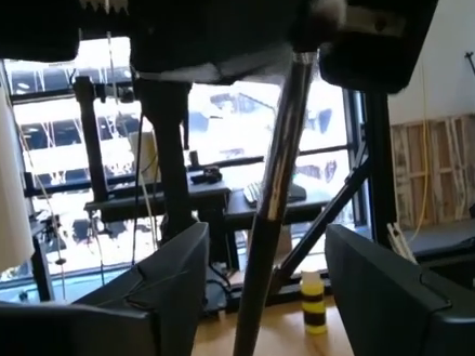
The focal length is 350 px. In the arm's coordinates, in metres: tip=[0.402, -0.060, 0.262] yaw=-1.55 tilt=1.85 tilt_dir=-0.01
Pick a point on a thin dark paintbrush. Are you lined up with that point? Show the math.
Thin dark paintbrush: pixel (273, 185)
Spot straight below the gripper: (266, 238)
Gap right in the image ≈ 0.003 m
Gap up in the image ≈ -0.020 m (measured parallel to the ground, though from here the point appears above the landing spot)
Image right, in the arm's axes = (cos(yaw), sin(yaw)) = (cos(-1.55), sin(-1.55)) = (0.021, -1.000)
Image up, in the arm's axes = (-sin(yaw), cos(yaw)) = (1.000, 0.021)
Move = gap right × image right + gap up × image up = 0.003 × (0.021, -1.000) + (-0.020) × (1.000, 0.021) = (-0.020, -0.003) m
Goal = tip + move = (0.402, -0.060) + (-0.020, -0.003) = (0.382, -0.063) m
Distance to move = √((-0.020)² + (-0.003)²) = 0.02022 m
Lined up (within 0.02 m)? 0.02022 ≥ 0.02, so no
